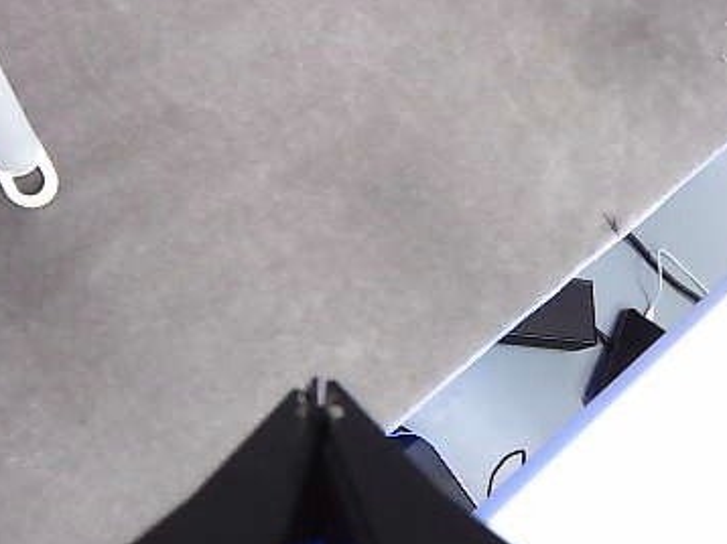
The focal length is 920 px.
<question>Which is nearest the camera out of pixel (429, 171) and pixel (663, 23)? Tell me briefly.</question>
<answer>Checking pixel (429, 171) against pixel (663, 23), the one with less depth is pixel (429, 171).</answer>
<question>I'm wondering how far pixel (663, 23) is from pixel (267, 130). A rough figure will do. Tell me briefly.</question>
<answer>Going straight from pixel (267, 130) to pixel (663, 23) covers 9 inches.</answer>
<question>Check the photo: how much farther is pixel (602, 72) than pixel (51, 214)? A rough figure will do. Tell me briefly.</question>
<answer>The depth gap between pixel (51, 214) and the farther pixel (602, 72) is 5 inches.</answer>
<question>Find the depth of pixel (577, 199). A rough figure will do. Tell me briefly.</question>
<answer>The depth of pixel (577, 199) is 17 inches.</answer>
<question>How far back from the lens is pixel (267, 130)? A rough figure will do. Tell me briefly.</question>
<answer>The z-distance from the camera to pixel (267, 130) is 15 inches.</answer>
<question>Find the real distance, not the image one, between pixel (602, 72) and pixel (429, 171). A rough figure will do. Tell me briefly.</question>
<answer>The Euclidean distance from pixel (602, 72) to pixel (429, 171) measures 5 inches.</answer>
